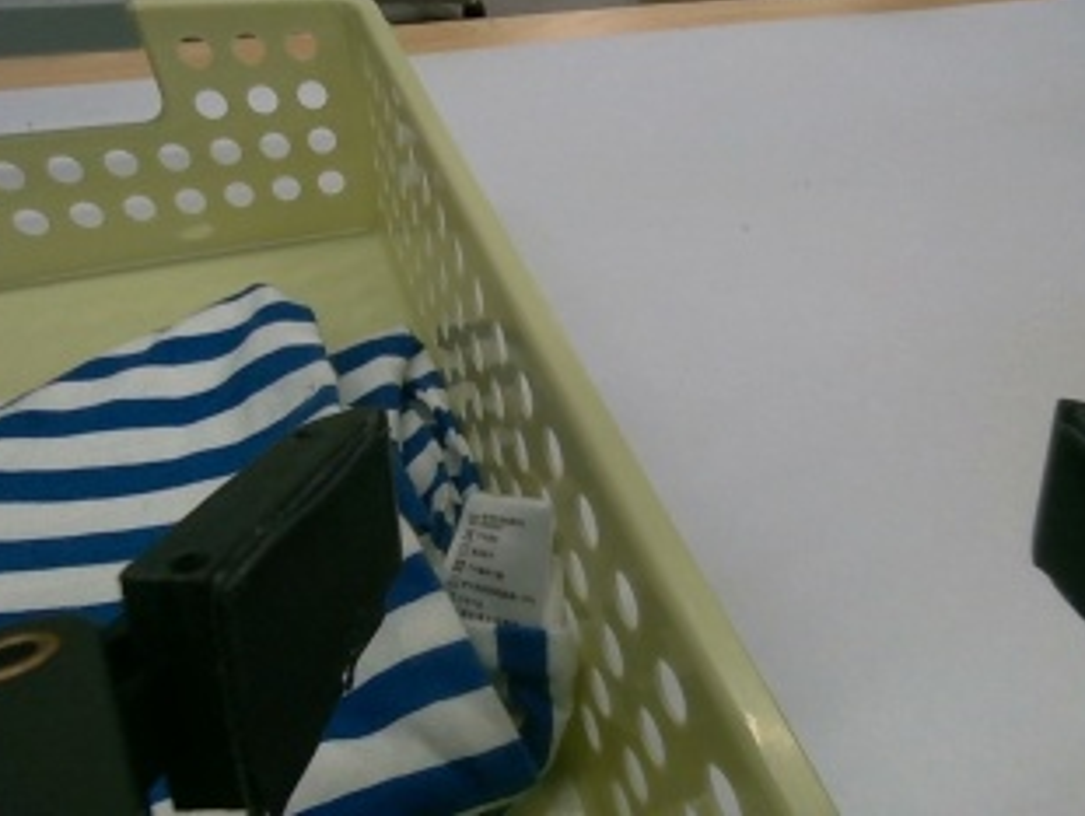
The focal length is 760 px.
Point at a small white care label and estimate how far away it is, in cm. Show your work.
Pixel: (495, 562)
Edges: (493, 621), (507, 500)
Span in pixels = sqrt((507 - 493)^2 + (621 - 500)^2) = 122 px
Physical span ≈ 2.3 cm
Depth = focal length * physical span / span in pixels = 760 * 2.3 / 122 = 14.3 cm
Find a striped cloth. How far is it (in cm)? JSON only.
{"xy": [43, 485], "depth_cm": 16.5}
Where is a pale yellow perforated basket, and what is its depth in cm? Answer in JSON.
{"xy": [75, 232], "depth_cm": 24.2}
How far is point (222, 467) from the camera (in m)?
0.177
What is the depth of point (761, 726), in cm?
8.8
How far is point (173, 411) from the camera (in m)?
0.185
